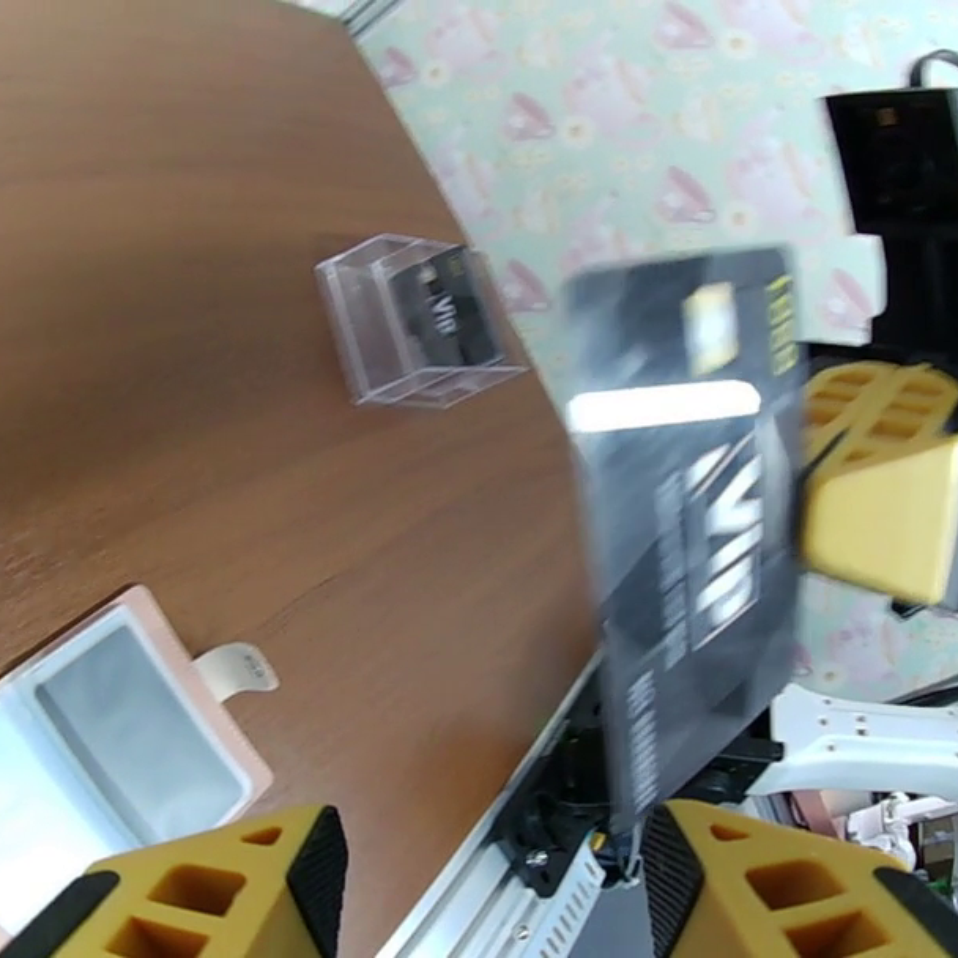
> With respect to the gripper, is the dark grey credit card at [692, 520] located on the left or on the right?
right
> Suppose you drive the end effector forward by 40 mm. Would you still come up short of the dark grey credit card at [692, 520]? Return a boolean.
false
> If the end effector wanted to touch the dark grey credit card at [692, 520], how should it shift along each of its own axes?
right 23 mm, up 42 mm and forward 17 mm
